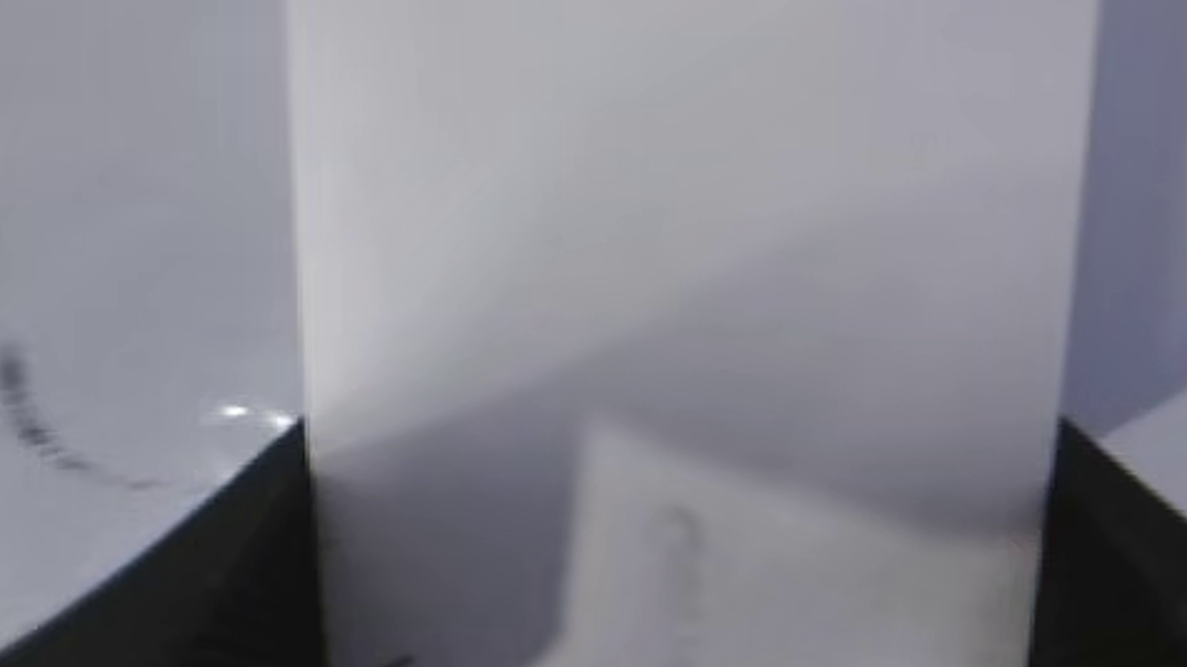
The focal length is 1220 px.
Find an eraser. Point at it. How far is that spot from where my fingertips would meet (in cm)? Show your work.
Where the fingertips would meet: pixel (671, 480), depth: about 12.1 cm
Eraser: pixel (690, 171), depth: about 9.3 cm
Ahead = object depth - fingertip depth = 9.3 - 12.1 = -2.8 cm
Right of the fingertips: about 0.2 cm
Down from the fingertips: about -2.9 cm
Distance = sqrt(ahead^2 + right^2 + down^2) = sqrt((-2.8)^2 + 0.2^2 + (-2.9)^2) = 4.0 cm
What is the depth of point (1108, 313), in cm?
13.8
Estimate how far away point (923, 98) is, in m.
0.092
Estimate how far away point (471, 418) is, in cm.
9.9
